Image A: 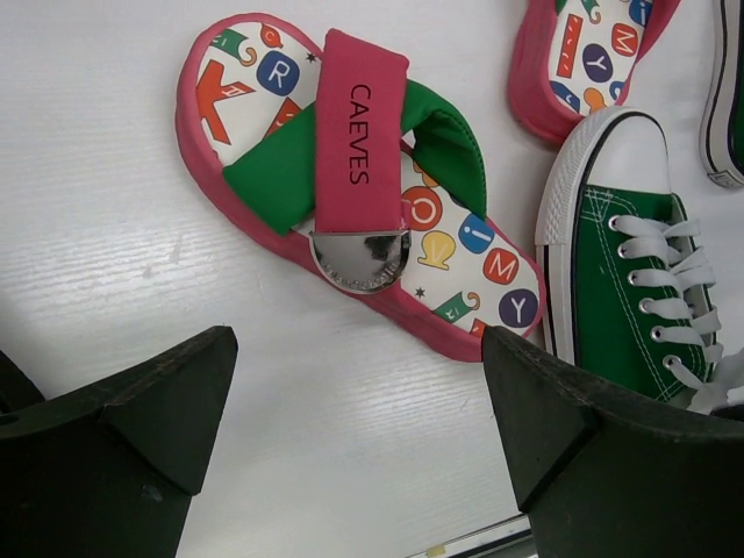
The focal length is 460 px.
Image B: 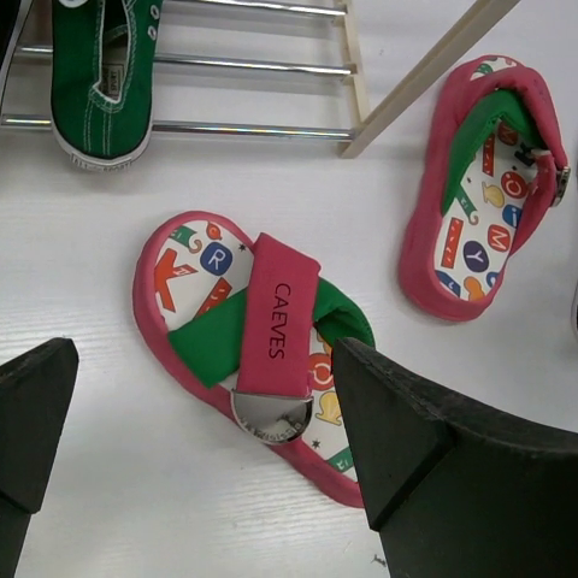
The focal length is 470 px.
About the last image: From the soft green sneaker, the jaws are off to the right as seen in the photo.
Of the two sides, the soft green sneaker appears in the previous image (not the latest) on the right.
